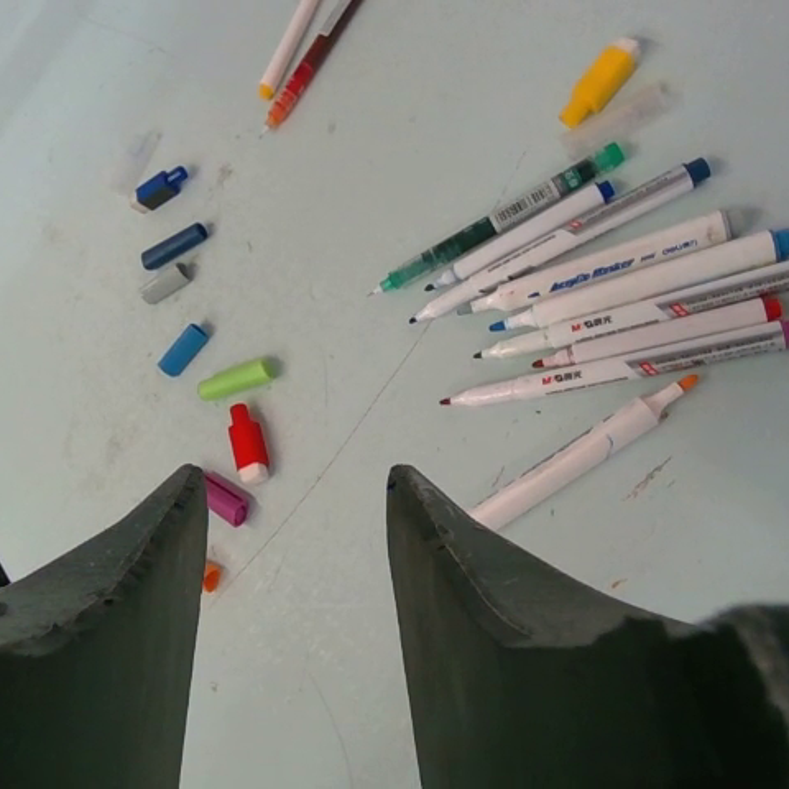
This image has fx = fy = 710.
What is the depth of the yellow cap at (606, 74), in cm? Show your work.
Real size ≈ 4.5 cm
Edge pixels: (564, 125), (636, 40)
Apparent size = √((636 − 564)² + (125 − 40)²) = 111 px
Depth = focal length × real size ÷ apparent size = 710 × 4.5 ÷ 111 = 28.8 cm
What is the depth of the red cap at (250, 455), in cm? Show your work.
Real size ≈ 4.3 cm
Edge pixels: (238, 402), (257, 484)
Apparent size = √((257 − 238)² + (484 − 402)²) = 84 px
Depth = focal length × real size ÷ apparent size = 710 × 4.3 ÷ 84 = 36.3 cm
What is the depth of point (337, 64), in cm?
39.2
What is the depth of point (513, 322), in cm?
29.7
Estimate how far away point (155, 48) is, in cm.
47.9
